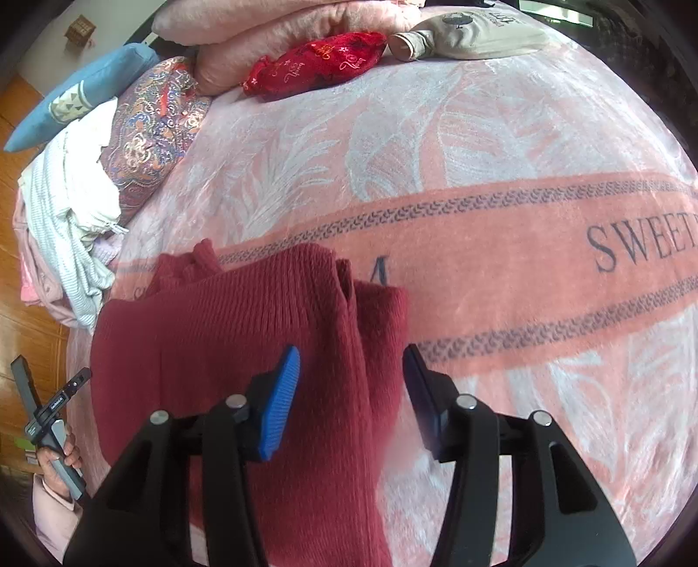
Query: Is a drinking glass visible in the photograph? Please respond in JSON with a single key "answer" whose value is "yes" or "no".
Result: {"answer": "no"}
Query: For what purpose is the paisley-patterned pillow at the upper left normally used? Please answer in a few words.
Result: Supporting the head while resting
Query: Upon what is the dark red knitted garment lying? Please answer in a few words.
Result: A pink and white patterned sheet
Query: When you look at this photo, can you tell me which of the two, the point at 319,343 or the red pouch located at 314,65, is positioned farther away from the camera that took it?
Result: I'd go with the red pouch located at 314,65.
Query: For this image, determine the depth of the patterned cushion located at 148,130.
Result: The patterned cushion located at 148,130 sits about 29.4 centimeters away.
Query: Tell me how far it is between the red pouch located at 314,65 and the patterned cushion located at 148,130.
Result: About 30.1 centimeters, straight-line.
